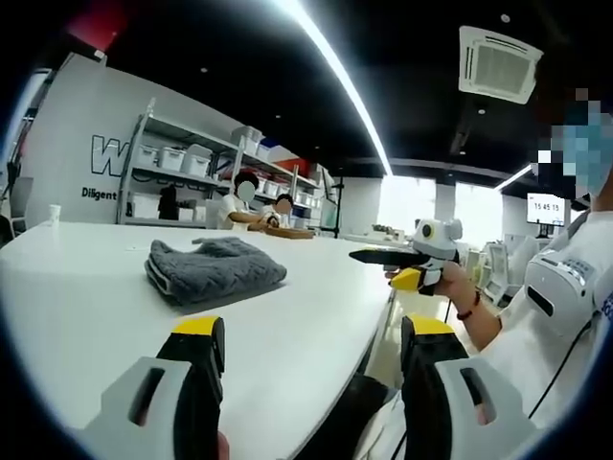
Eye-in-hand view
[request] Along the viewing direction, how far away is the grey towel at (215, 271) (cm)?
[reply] About 26.4 centimeters from the camera.
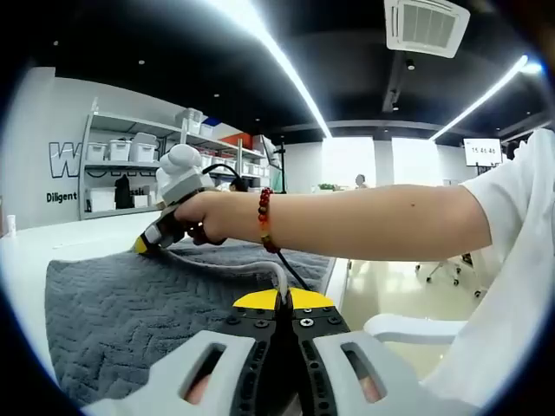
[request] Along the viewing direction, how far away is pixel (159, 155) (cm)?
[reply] About 250.8 centimeters from the camera.
